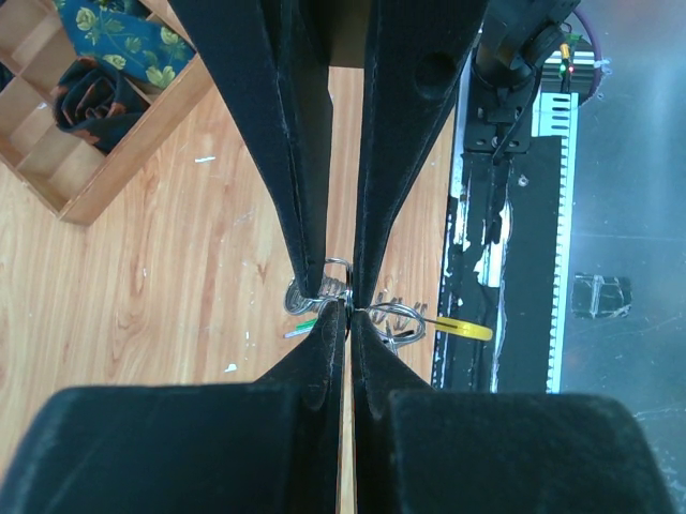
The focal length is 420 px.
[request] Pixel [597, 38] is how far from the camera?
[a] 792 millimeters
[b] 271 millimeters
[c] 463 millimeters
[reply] c
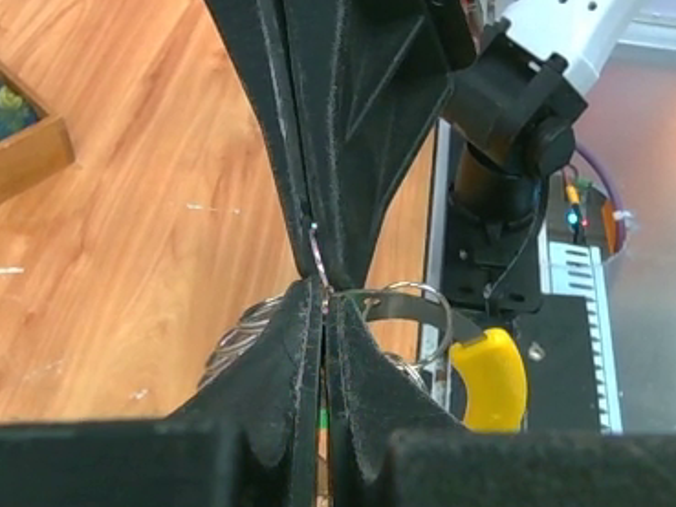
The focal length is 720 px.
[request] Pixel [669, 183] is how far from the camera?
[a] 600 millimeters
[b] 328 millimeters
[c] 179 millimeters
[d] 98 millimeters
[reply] a
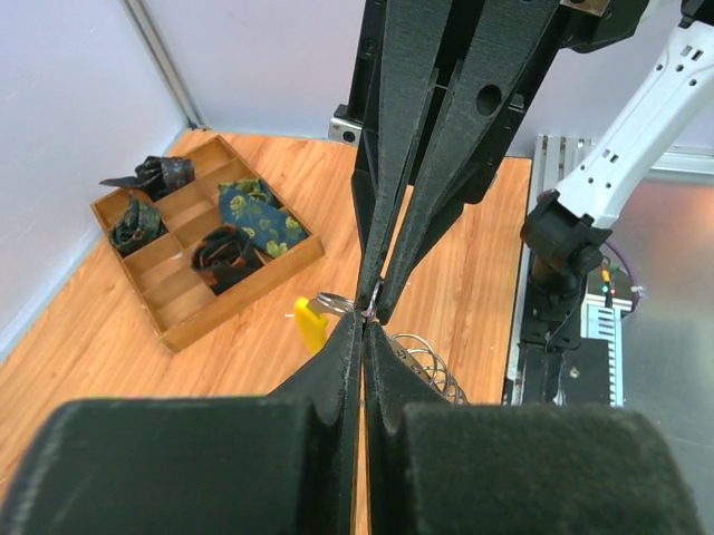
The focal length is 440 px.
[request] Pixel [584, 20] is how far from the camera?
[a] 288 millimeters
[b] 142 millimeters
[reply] b
